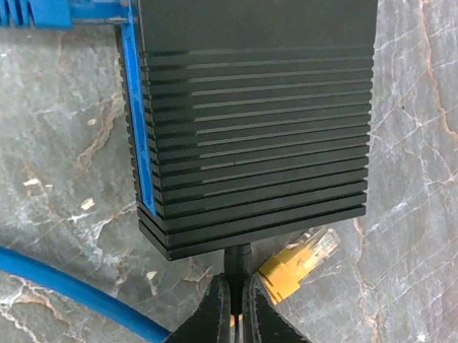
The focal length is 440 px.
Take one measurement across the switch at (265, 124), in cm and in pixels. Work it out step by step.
True span ~ 6.6 cm
Endpoints: (131, 124), (369, 124)
Span in pixels = 369 - 131 = 238 px
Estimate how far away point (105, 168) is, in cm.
12.5
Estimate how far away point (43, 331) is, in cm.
13.3
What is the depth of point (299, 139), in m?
0.118
